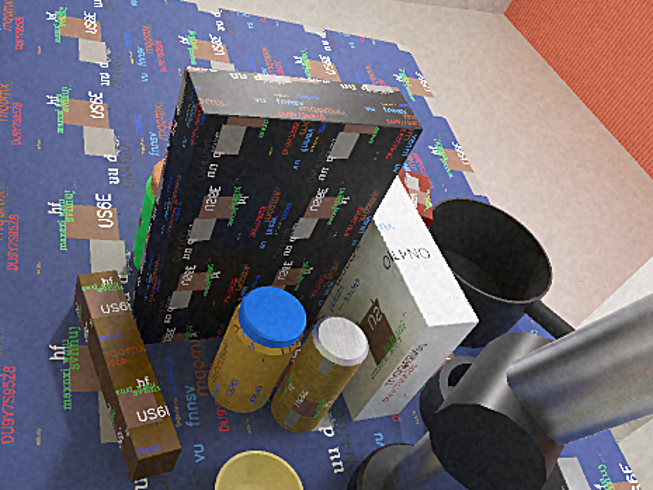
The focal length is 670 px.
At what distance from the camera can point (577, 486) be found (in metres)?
0.636

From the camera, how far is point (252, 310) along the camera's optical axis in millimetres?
580

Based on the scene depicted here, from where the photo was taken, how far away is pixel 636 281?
71.33 inches

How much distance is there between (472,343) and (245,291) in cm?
31.6

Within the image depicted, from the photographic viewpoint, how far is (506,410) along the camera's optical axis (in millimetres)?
454

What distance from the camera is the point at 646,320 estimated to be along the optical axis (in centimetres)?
39.9

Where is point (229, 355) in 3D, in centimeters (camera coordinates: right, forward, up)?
(-8.8, 60.3, -10.1)

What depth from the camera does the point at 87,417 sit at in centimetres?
59.5

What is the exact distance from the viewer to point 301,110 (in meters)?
0.523

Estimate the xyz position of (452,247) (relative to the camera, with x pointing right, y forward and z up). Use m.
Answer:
(0.173, 0.936, -0.005)

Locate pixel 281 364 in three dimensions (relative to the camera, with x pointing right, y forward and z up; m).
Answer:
(-0.041, 0.601, -0.108)

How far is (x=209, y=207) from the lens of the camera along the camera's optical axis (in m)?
0.550

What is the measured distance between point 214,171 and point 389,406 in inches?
12.71

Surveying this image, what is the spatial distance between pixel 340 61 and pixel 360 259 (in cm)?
61.6

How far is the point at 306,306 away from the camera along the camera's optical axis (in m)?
0.719
